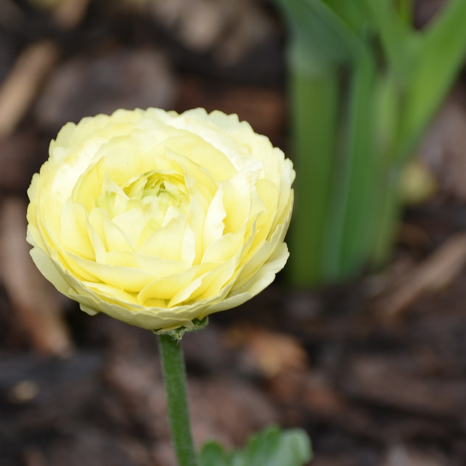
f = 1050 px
Please tell me the depth of the green stem at (177, 399) as seen from the camera.
Approx. 291 millimeters.
Say which is more distant from the camera: the flower center at (157, 186) or point (434, 59).
Point (434, 59).
Work out how far the flower bloom at (161, 216) is from the camera's viewpoint.
Approx. 271 millimeters.
Estimate depth: point (80, 279).
Approx. 260 millimeters.
Could you estimate how far point (171, 295) is from the camera?
Approx. 258 millimeters.
What's the depth to point (442, 42)?
Approx. 396 millimeters.
In three-dimensional space, how far apart are the green stem at (177, 399) and the flower bloom at (161, 216)?
Approx. 54 millimeters.
